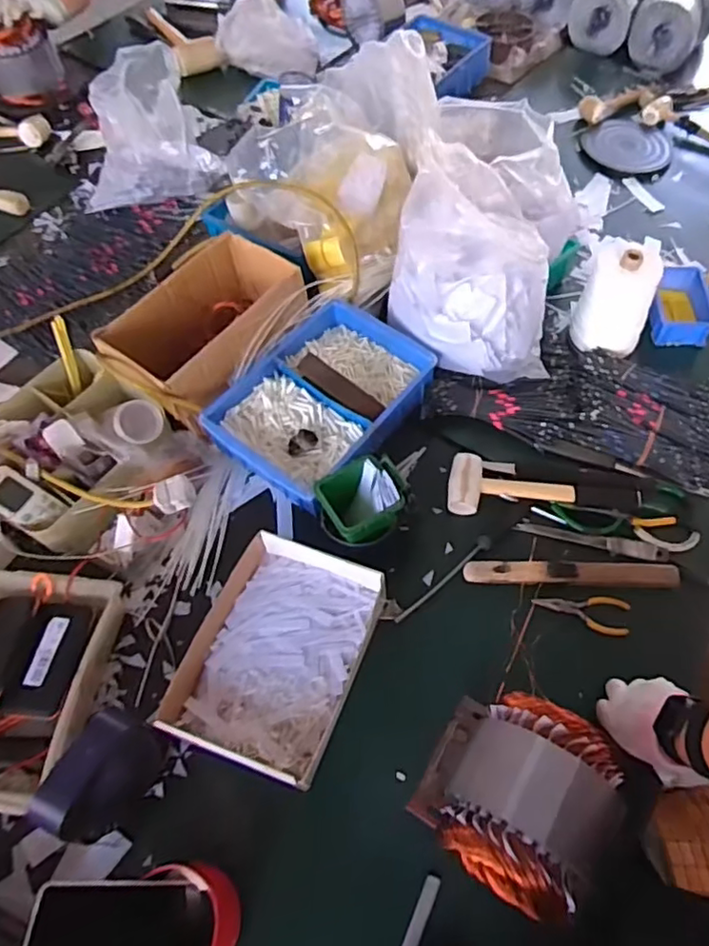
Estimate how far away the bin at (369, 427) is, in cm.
87.5
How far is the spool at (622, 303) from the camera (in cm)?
96.9
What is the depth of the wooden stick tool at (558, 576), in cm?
80.7
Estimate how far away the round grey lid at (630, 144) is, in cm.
132.5
